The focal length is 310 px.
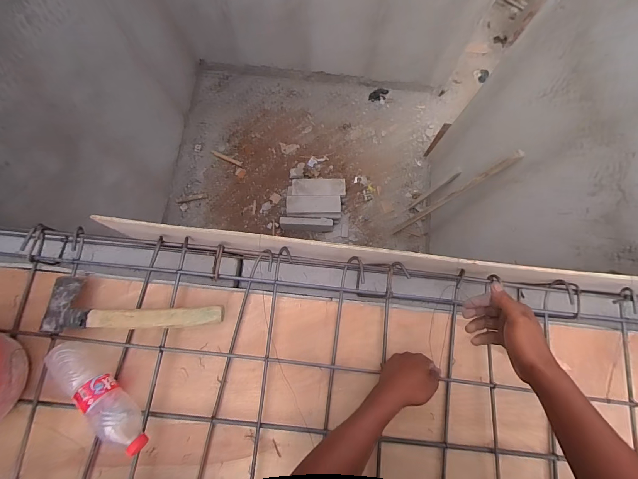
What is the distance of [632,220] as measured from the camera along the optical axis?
4.259 ft

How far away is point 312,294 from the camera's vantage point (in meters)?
0.64

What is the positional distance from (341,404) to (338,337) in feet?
0.39

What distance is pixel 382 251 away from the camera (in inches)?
22.01

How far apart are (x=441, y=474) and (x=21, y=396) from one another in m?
0.79

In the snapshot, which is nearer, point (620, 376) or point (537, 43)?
point (620, 376)

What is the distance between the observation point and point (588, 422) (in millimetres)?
343

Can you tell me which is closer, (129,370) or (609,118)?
(129,370)

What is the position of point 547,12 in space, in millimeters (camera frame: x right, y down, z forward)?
(1481, -1474, 1986)

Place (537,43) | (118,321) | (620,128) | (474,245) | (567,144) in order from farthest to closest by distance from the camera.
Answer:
(474,245) > (537,43) > (567,144) > (620,128) > (118,321)

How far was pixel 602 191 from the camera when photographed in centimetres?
148.4

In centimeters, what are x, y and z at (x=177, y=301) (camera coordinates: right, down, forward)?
(-28.2, 12.3, 61.0)

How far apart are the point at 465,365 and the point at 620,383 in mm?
272

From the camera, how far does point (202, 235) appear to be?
59.2 cm

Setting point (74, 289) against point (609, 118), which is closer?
point (74, 289)

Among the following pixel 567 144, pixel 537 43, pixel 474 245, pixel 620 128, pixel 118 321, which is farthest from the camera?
pixel 474 245

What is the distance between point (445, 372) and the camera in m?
0.58

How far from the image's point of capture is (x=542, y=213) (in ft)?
6.14

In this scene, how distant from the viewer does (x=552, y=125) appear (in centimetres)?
187.7

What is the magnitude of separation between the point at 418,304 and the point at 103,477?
697 millimetres

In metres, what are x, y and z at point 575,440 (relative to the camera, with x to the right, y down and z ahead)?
(0.293, 0.229, 0.350)

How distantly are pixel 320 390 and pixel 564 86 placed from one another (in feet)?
7.41

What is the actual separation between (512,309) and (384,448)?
1.123 ft
